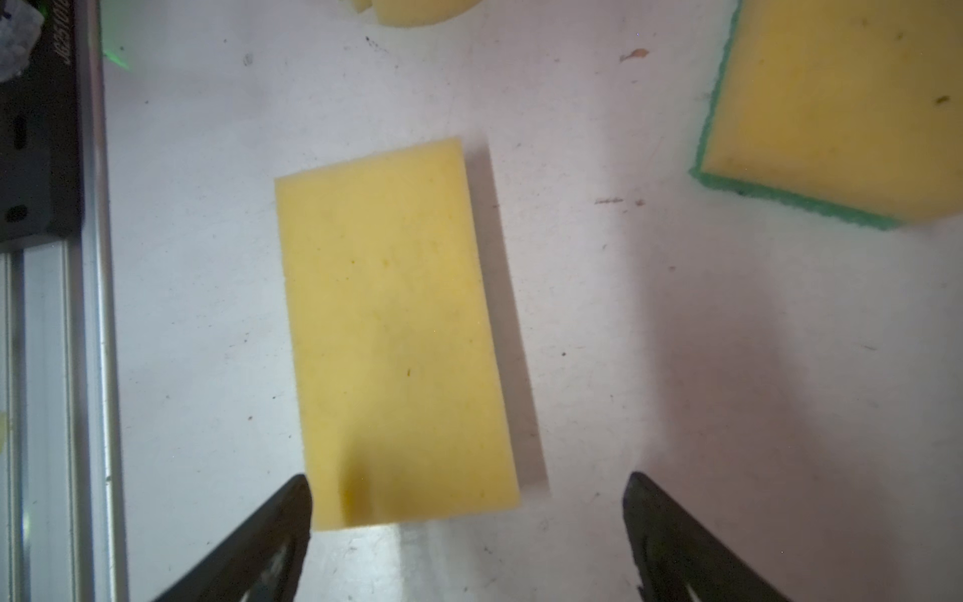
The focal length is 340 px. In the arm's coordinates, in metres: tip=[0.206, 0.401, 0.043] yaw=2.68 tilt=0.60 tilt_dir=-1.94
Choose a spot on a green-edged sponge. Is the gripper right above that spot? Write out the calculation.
Green-edged sponge: at (833, 111)
Going straight down, the gripper lands at: (470, 477)
Gap right in the image ~ 0.115 m
Gap up in the image ~ 0.108 m
Image right, in the arm's axes = (cos(yaw), sin(yaw)) = (cos(2.68), sin(2.68)) = (-0.895, 0.445)
Image up, in the arm's axes = (-sin(yaw), cos(yaw)) = (-0.445, -0.895)
Move = gap right * image right + gap up * image up = 0.115 * (-0.895, 0.445) + 0.108 * (-0.445, -0.895) = (-0.151, -0.045) m
Target = tip + move = (0.206, 0.401) + (-0.151, -0.045) = (0.055, 0.356) m
Length of the move = sqrt((-0.151)**2 + (-0.045)**2) = 0.158 m
Lined up (within 0.02 m)? 0.158 >= 0.02, so no
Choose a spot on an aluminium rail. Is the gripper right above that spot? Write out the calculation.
Aluminium rail: at (77, 365)
Going straight down, the gripper lands at: (470, 477)
Gap right in the image ~ -0.173 m
Gap up in the image ~ 0.030 m
Image right, in the arm's axes = (cos(yaw), sin(yaw)) = (cos(2.68), sin(2.68)) = (-0.895, 0.445)
Image up, in the arm's axes = (-sin(yaw), cos(yaw)) = (-0.445, -0.895)
Move = gap right * image right + gap up * image up = -0.173 * (-0.895, 0.445) + 0.030 * (-0.445, -0.895) = (0.141, -0.104) m
Target = tip + move = (0.206, 0.401) + (0.141, -0.104) = (0.347, 0.297) m
Length of the move = sqrt(0.141**2 + (-0.104)**2) = 0.175 m
Lined up (within 0.02 m)? 0.175 >= 0.02, so no
